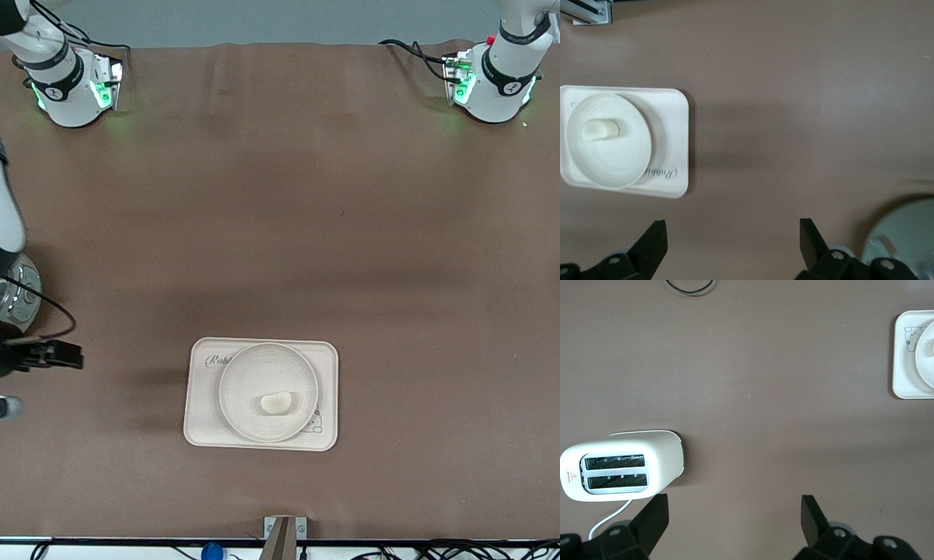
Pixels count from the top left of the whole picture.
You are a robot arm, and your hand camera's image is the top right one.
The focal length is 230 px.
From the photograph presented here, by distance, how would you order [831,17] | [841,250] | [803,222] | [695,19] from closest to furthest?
[841,250], [803,222], [831,17], [695,19]

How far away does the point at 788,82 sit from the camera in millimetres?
403

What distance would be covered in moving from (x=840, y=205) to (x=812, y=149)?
11.8 centimetres

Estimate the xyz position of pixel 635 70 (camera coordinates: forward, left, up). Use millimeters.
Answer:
(453, 228, 143)

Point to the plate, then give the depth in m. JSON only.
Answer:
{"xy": [625, 163], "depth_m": 0.486}

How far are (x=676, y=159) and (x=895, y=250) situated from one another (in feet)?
1.323

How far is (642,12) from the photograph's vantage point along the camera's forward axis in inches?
17.09

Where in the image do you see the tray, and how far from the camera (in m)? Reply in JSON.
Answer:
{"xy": [671, 145], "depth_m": 0.460}

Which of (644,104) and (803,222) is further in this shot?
(644,104)

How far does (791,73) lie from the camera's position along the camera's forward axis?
40.0 centimetres

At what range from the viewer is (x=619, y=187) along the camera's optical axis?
0.493 meters

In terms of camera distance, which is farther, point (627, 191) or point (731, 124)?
point (627, 191)

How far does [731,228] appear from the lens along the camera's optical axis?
0.467 metres

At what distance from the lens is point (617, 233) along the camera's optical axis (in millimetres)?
520

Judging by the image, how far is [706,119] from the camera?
44.1cm

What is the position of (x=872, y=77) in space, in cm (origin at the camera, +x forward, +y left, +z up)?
(37.8, -20.9, 10.7)

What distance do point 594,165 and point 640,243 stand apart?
1.577ft

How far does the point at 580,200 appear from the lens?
0.526 meters

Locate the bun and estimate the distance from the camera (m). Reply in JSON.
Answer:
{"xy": [600, 130], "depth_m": 0.440}

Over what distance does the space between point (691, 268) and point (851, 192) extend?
14.91 inches
